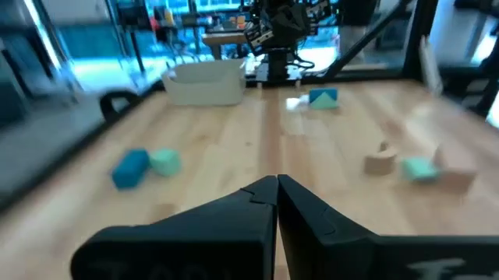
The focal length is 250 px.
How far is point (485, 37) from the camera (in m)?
0.70
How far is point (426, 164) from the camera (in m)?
0.33
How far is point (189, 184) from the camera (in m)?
0.36
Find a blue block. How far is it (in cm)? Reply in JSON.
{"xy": [129, 172], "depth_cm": 34.6}
